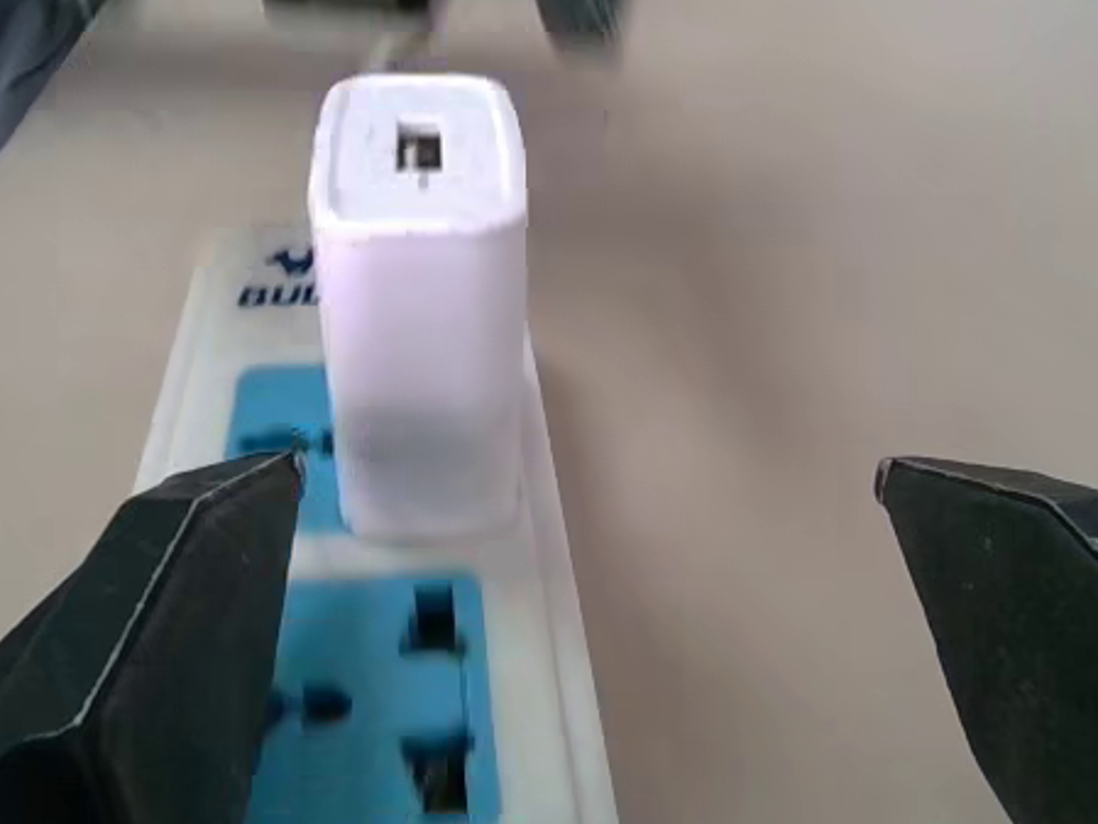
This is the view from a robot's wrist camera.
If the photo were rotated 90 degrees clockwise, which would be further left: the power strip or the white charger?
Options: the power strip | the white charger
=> the power strip
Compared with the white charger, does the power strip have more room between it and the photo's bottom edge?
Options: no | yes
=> no
